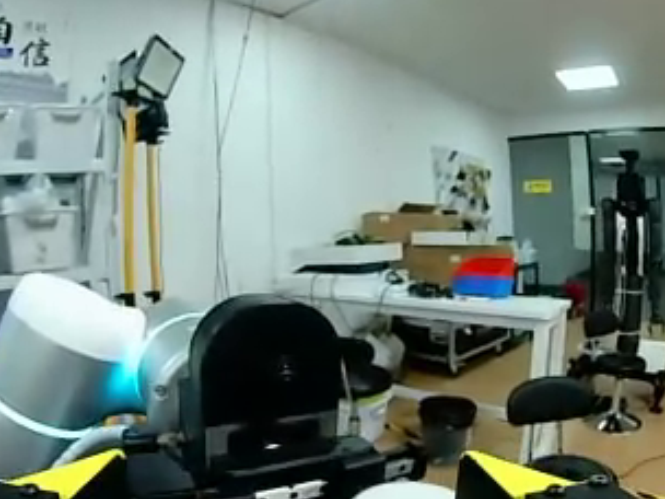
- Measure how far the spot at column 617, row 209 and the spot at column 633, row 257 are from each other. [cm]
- 29.8 cm
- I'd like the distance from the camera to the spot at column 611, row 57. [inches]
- 121.6 in
